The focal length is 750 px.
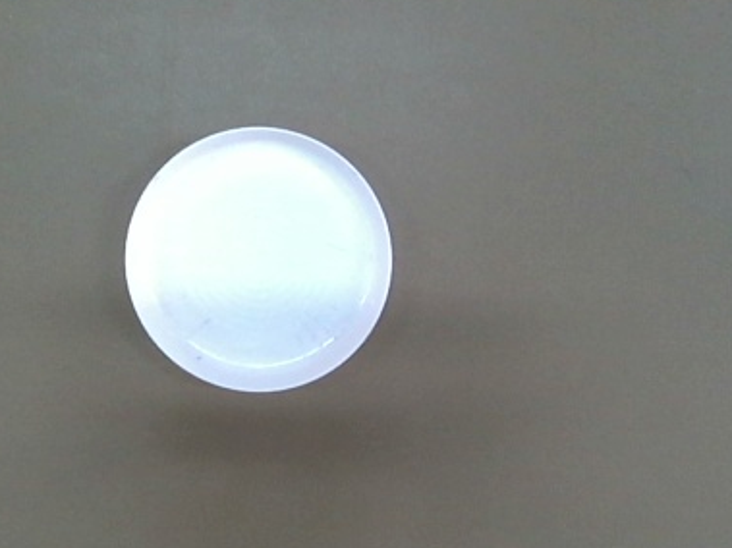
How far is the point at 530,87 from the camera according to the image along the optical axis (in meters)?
0.535

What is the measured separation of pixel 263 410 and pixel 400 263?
0.479ft

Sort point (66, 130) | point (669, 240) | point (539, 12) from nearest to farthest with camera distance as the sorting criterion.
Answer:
1. point (66, 130)
2. point (539, 12)
3. point (669, 240)

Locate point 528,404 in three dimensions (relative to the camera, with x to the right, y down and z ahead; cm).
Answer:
(12.0, 9.8, 56.6)

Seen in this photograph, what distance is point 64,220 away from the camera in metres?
0.505

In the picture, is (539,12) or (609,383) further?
(609,383)

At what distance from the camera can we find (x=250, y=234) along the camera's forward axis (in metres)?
0.515

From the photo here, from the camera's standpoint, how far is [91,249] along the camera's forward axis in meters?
0.510

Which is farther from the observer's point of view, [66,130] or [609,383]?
[609,383]

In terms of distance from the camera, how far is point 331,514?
55.8cm

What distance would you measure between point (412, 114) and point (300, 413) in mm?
228

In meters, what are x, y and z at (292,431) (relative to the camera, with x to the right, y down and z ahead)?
(-0.055, 0.117, 0.546)

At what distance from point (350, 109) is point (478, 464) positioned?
27.8 centimetres

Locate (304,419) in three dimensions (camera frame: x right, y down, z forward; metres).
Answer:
(-0.046, 0.108, 0.546)

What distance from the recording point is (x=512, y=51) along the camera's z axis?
53.0cm

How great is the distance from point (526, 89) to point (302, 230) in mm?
183

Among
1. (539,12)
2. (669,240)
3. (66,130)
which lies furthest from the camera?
(669,240)

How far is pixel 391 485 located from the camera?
1.841 ft

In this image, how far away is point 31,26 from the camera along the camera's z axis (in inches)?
19.11

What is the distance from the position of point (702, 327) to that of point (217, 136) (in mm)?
379

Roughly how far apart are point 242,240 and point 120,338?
11.4cm

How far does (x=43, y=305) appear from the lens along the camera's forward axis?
0.510 metres
